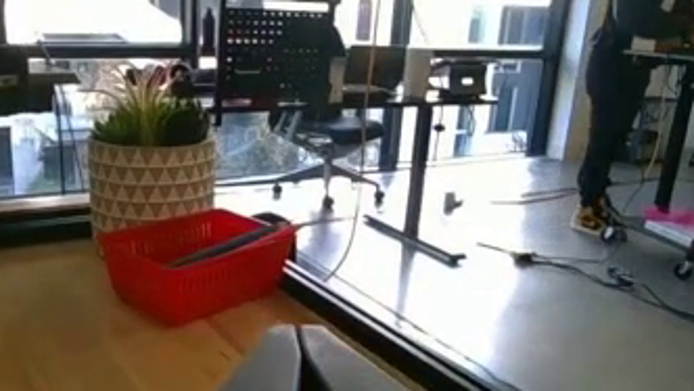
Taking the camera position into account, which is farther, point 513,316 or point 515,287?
point 515,287

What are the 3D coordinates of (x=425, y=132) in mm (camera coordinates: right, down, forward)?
(372, -306, 3513)

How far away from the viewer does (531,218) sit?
4172 millimetres

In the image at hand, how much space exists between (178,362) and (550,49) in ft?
17.647

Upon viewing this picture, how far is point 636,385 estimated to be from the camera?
7.584 ft

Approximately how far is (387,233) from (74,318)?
3.187 metres

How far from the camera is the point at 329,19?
104.29 inches

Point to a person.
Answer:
[644, 30]

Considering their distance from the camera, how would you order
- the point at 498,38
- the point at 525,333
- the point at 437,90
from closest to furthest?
the point at 525,333 → the point at 437,90 → the point at 498,38

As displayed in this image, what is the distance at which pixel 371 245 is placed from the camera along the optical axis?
3511mm

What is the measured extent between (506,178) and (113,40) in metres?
2.874

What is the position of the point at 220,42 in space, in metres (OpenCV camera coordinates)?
(-0.453, -0.540, 2.408)

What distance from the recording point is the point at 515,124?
548.8 centimetres

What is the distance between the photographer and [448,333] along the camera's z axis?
2564mm

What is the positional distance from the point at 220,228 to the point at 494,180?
4.375 meters

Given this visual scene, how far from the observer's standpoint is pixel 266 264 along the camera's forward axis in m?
0.608

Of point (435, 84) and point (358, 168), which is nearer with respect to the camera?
point (435, 84)

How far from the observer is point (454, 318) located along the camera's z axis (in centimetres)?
269.5
